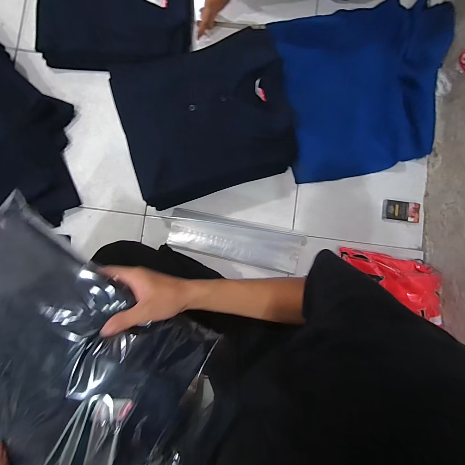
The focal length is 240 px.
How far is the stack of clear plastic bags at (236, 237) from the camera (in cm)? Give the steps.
Endpoints: (170, 225), (300, 254)
Physical size ≈ 35.7 cm
Apparent size = √((300 - 170)² + (254 - 225)²) = 133 px
Distance = focal length × physical size / apparent size = 240 × 35.7 / 133 = 64.4 cm
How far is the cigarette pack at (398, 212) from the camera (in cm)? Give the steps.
Endpoints: (382, 209), (419, 213)
Physical size ≈ 10.6 cm
Apparent size = √((419 - 382)² + (213 - 209)²) = 37 px
Distance = focal length × physical size / apparent size = 240 × 10.6 / 37 = 68.8 cm
